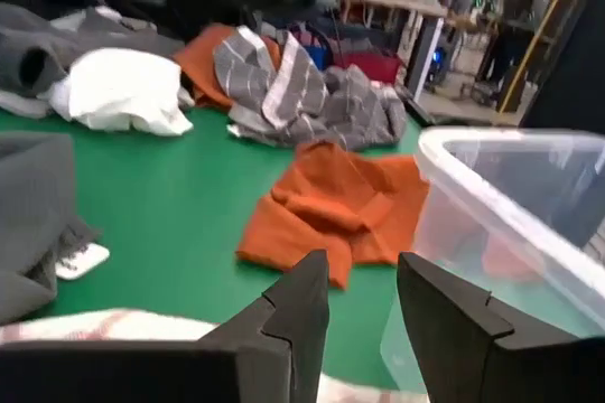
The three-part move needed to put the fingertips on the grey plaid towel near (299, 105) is 2 in left, 0 in up and 17 in forward.
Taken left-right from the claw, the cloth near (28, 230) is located 8 in left.
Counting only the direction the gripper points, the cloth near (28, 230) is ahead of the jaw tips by 4 in.
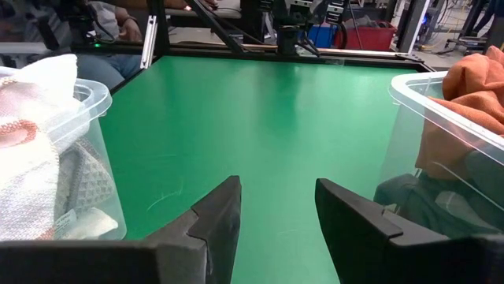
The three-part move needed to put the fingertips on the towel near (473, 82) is 7 in right, 1 in up and 5 in forward.
